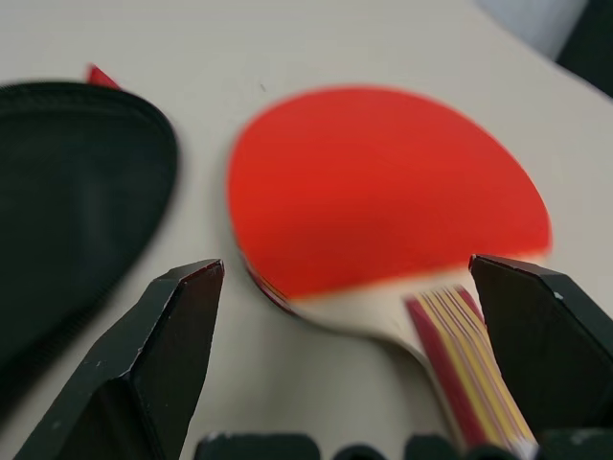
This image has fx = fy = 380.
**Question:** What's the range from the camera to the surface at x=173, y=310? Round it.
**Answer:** About 3 inches

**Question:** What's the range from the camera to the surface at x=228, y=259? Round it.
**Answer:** About 7 inches

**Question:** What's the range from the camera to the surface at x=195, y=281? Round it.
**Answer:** About 3 inches

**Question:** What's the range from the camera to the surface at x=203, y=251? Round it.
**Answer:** About 7 inches

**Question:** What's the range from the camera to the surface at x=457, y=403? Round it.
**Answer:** About 5 inches

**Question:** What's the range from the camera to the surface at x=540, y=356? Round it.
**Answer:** About 3 inches

